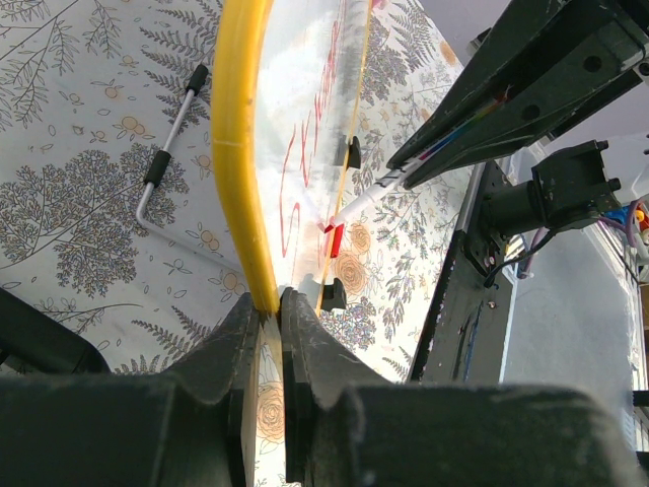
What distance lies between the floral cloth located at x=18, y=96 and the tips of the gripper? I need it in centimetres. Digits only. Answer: 23
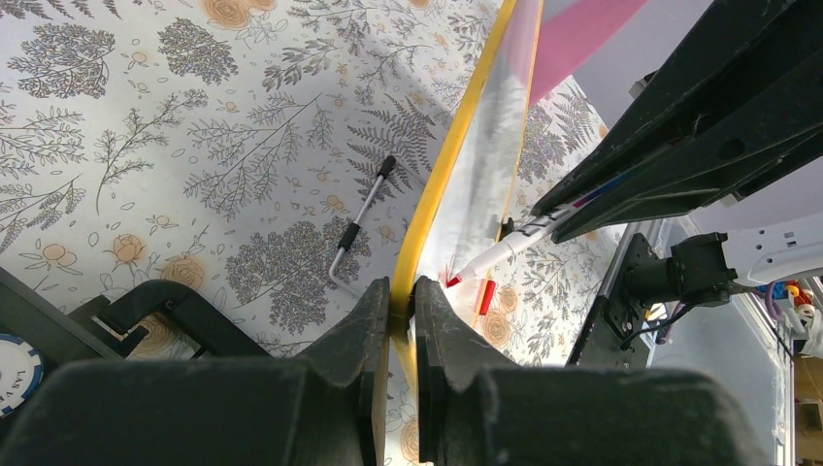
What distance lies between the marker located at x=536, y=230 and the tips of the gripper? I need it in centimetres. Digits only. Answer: 8
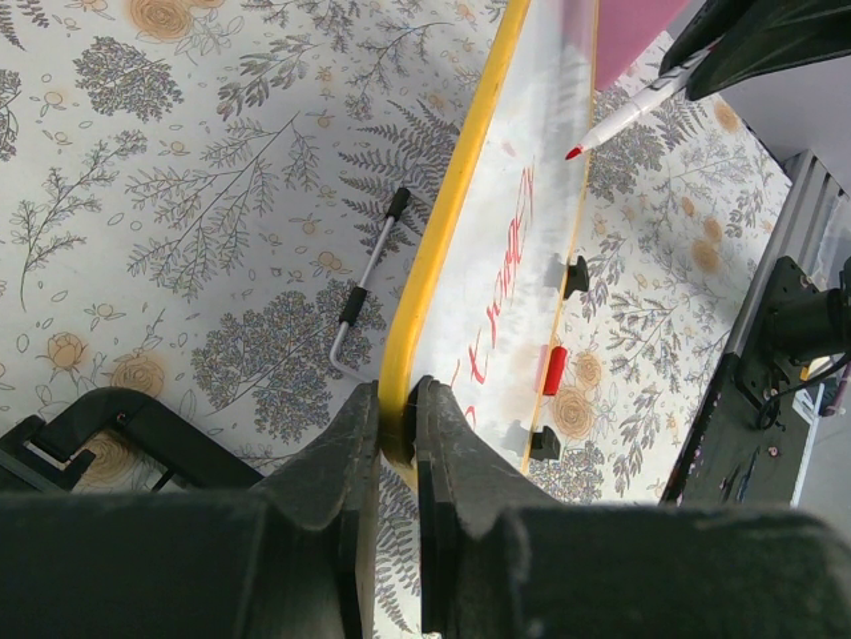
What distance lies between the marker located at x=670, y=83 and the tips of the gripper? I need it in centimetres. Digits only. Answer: 19
